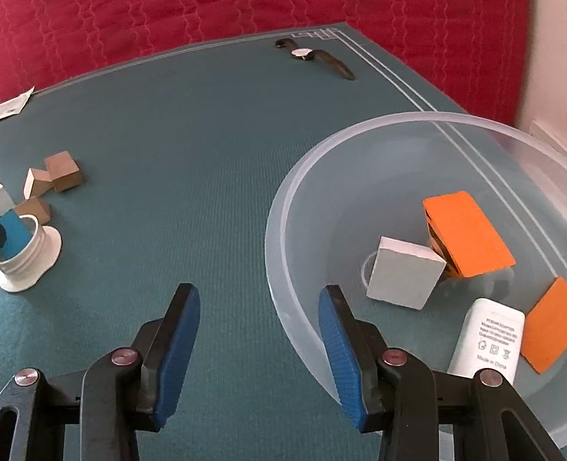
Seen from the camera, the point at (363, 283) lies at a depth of 17 centimeters.
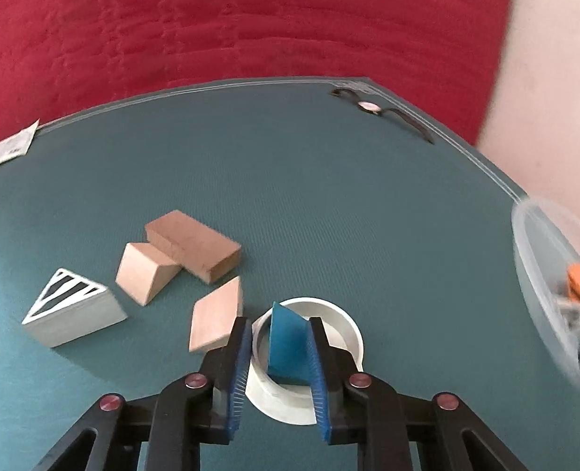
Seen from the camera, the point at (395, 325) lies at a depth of 15 centimeters.
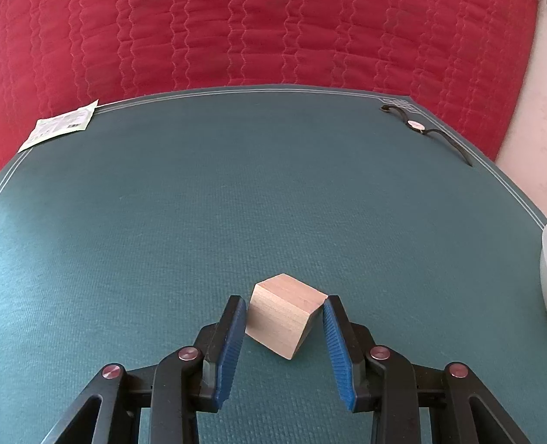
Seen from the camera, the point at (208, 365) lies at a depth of 7 centimeters.
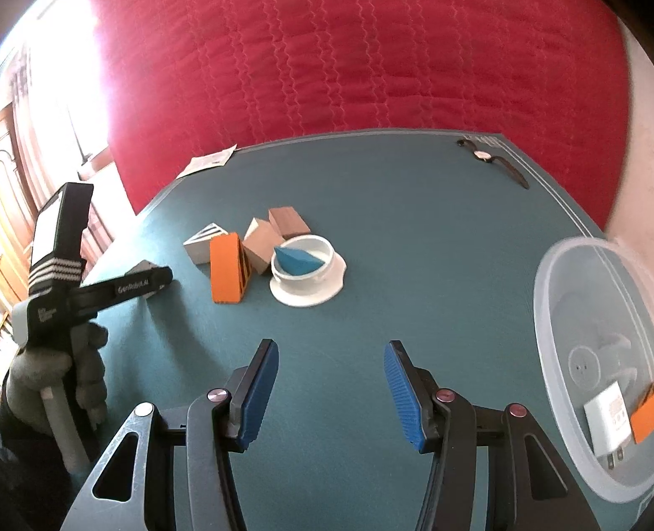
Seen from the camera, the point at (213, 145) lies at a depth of 60 centimeters.
